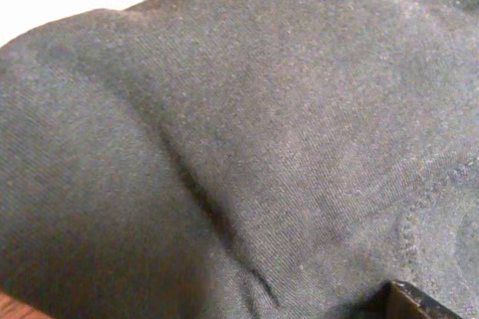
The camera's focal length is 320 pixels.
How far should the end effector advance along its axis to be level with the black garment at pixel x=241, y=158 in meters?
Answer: 0.017m
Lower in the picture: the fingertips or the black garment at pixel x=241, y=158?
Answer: the fingertips
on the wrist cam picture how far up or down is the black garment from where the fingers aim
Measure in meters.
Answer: 0.036m up
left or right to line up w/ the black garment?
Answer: left
